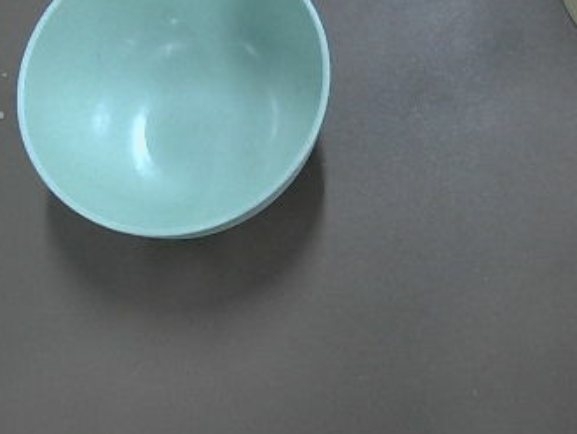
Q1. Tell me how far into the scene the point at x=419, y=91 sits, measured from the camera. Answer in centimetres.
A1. 38.8 cm

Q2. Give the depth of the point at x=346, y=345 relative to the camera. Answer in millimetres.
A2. 360 mm

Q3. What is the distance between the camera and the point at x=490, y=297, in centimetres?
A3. 35.8 cm

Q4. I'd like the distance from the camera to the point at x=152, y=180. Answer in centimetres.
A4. 38.0 cm

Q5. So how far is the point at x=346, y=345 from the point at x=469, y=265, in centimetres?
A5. 6.6 cm

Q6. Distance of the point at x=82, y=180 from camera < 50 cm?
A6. yes

